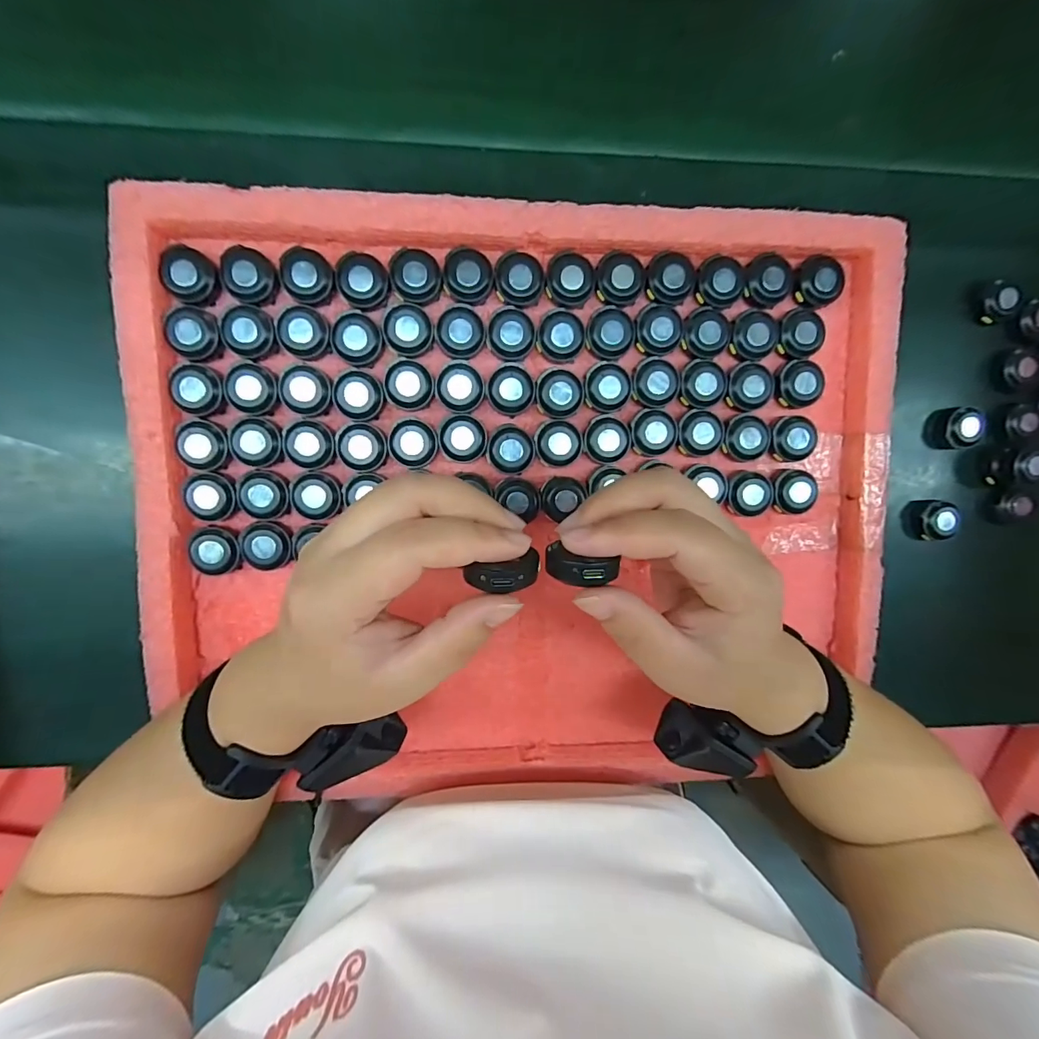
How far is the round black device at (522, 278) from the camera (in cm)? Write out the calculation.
Edge pixels: (519, 252), (519, 306)
Actual span ≈ 3.2 cm
Span in pixels = 306 − 252 = 54 px
Focal length ≈ 460 px
Distance = focal length × actual span / span in pixels = 460 × 3.2 / 54 = 27.3 cm
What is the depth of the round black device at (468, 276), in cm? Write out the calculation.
Edge pixels: (468, 248), (468, 303)
Actual span ≈ 3.3 cm
Span in pixels = 303 − 248 = 55 px
Distance = focal length × actual span / span in pixels = 460 × 3.3 / 55 = 27.6 cm
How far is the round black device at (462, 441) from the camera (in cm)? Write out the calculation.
Edge pixels: (439, 439), (486, 439)
Actual span ≈ 2.9 cm
Span in pixels = 486 − 439 = 47 px
Distance = focal length × actual span / span in pixels = 460 × 2.9 / 47 = 28.4 cm
